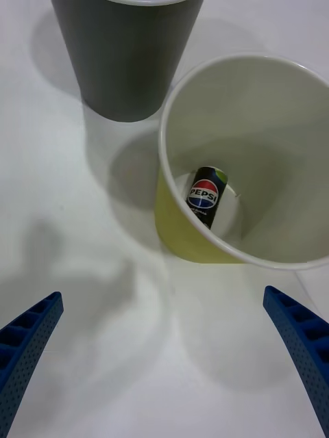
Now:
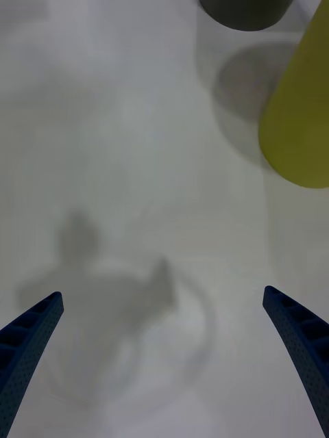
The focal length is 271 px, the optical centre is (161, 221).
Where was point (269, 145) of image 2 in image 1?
[163, 235]
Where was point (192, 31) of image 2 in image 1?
[80, 128]
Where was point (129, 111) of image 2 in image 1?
[29, 222]
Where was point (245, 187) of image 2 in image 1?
[149, 275]
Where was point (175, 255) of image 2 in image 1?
[93, 356]
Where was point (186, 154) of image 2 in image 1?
[90, 254]
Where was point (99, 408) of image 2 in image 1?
out of view
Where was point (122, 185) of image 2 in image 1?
[32, 299]
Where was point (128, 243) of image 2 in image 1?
[47, 357]
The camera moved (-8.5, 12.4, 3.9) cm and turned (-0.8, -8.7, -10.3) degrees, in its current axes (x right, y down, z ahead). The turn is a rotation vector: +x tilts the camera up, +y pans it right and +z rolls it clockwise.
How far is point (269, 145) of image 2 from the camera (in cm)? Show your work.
In image 1: (163, 235)
Lens distortion: small
Without the rotation = (163, 235) rotated by (0.8, 8.7, 10.3) degrees = (202, 235)
Parallax in y = 235 − 145 = 90 px
Pixels from centre = 235 − 221 = 14 px
Depth = (focal length × move down − pixels from centre × move ahead) ÷ parallax = (271 × 12.4 − 14 × 3.9) ÷ 90 = (3360.4 − 54.6) ÷ 90 = 3305.8 ÷ 90 = 36.7 cm
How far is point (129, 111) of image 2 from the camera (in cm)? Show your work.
In image 1: (29, 222)
Lens distortion: small
Without the rotation = (29, 222) rotated by (0.8, 8.7, 10.3) degrees = (79, 200)
Parallax in y = 200 − 111 = 89 px
Pixels from centre = 200 − 221 = -21 px
Depth = (focal length × move down − pixels from centre × move ahead) ÷ parallax = (271 × 12.4 − (-21) × 3.9) ÷ 89 = (3360.4 − (-81.9)) ÷ 89 = 3442.3 ÷ 89 = 38.7 cm
